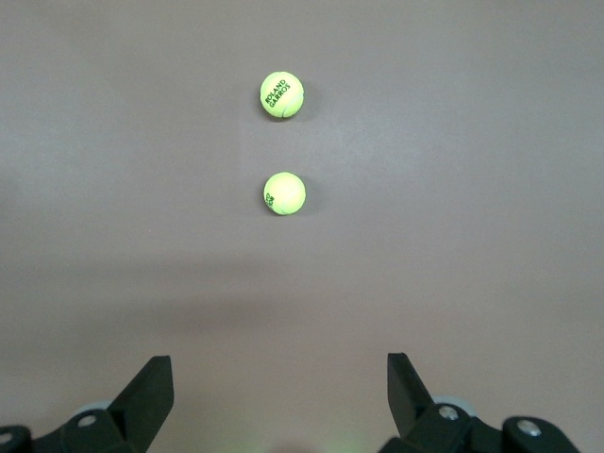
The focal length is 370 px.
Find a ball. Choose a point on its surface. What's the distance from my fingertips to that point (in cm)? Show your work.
Where the fingertips would meet: at (280, 361), depth ≈ 16.4 cm
Ball: at (281, 90), depth ≈ 54.9 cm
Forward = object depth − fingertip depth = 54.9 − 16.4 = 38.5 cm
Right of the fingertips ≈ -2.3 cm
Down from the fingertips ≈ -26.7 cm
Distance = √(forward² + right² + down²) = √(38.5² + (-2.3)² + (-26.7)²) = 46.9 cm
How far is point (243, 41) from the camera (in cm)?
60.0
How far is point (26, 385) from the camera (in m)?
0.639
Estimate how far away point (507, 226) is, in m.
0.643
